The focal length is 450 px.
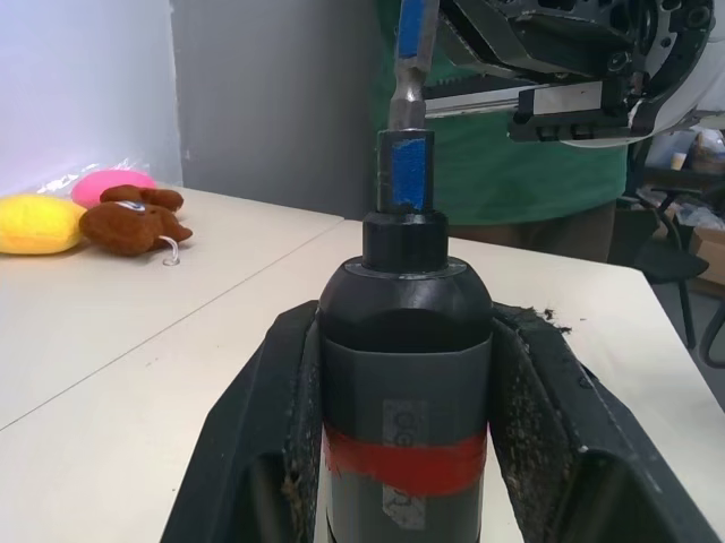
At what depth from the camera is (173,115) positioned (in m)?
0.85

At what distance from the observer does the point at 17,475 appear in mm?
219

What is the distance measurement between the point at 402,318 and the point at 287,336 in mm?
20

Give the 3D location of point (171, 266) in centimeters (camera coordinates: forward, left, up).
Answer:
(46.1, 20.1, 0.6)

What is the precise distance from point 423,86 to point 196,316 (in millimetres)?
343

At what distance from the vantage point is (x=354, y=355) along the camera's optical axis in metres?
0.08

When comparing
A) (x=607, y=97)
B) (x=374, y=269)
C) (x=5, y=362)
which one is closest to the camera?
(x=374, y=269)

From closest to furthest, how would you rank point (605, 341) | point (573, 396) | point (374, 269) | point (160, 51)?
point (573, 396)
point (374, 269)
point (605, 341)
point (160, 51)

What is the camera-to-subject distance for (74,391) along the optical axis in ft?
0.92

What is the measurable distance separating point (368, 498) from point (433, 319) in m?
0.04

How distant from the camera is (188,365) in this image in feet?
1.03

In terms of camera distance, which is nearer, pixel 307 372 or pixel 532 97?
pixel 307 372

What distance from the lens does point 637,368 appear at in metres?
0.34

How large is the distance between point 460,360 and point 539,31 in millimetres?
86

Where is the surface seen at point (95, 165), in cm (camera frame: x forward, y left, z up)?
(71.3, 43.5, 17.2)

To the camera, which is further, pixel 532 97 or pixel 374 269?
pixel 532 97

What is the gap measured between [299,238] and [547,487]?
1.720 feet

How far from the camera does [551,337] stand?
7.1 cm

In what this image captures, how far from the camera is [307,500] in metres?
0.06

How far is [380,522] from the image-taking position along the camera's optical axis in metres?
0.08

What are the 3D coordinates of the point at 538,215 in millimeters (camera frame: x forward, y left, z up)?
(677, -262, 86)

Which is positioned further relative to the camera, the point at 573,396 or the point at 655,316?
the point at 655,316

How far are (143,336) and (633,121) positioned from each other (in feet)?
1.12
